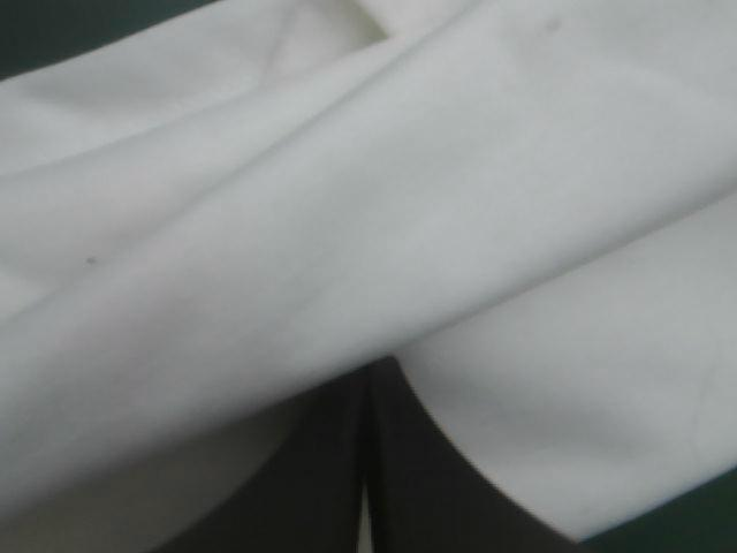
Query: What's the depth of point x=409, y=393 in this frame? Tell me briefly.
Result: 3.9 inches from the camera.
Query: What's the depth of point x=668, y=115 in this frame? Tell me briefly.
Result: 4.4 inches from the camera.
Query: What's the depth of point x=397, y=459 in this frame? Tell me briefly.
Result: 3.1 inches from the camera.
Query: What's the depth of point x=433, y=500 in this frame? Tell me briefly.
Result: 2.7 inches from the camera.
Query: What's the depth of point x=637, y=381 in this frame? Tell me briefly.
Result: 5.0 inches from the camera.
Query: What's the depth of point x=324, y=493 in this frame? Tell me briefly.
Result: 2.8 inches from the camera.
